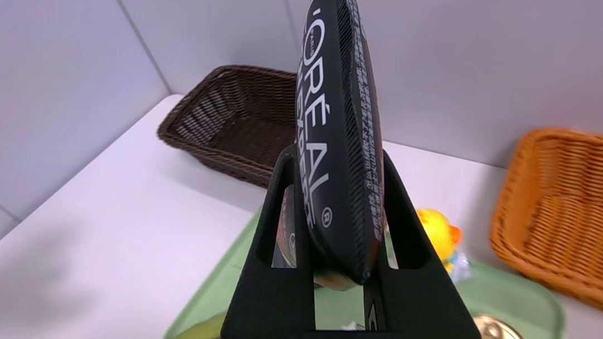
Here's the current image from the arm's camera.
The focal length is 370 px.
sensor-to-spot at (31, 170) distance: 0.627 metres
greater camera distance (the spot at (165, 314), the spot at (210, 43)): The spot at (210, 43)
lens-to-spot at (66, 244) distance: 0.580 metres
